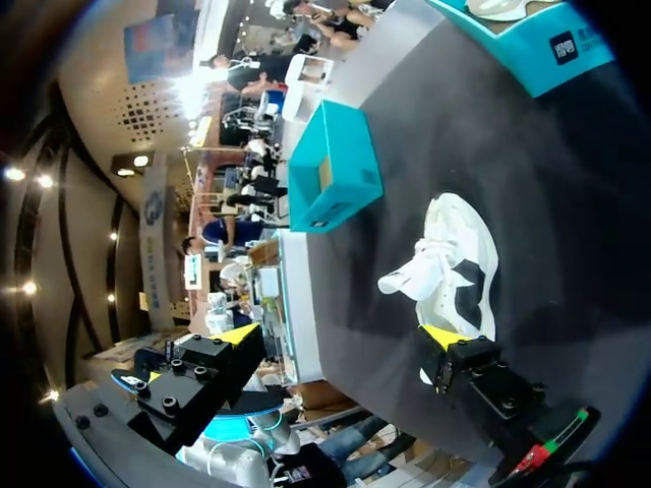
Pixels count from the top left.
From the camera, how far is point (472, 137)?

Depth: 28.0 centimetres.

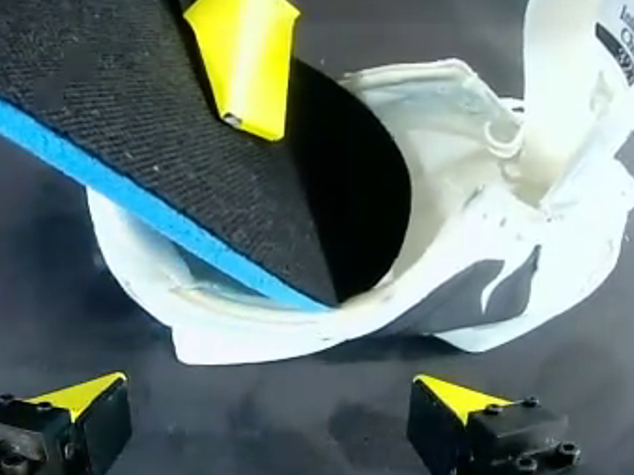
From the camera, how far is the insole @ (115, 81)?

Depth: 5.4 centimetres.

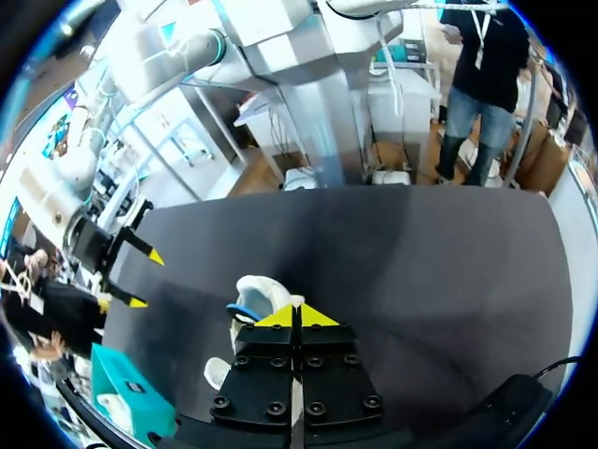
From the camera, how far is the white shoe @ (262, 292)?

Depth: 26.7 centimetres.

